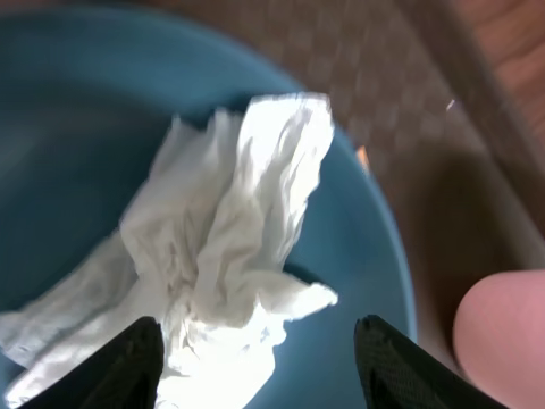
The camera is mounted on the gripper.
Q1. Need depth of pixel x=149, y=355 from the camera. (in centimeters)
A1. 8.8

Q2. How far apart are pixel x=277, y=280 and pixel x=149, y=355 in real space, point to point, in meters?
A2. 0.049

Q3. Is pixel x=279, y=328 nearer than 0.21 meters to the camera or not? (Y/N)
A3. Y

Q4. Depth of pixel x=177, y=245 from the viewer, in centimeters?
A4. 12.5

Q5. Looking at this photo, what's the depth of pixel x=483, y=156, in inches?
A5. 7.6

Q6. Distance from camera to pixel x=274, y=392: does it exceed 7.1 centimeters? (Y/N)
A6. Y

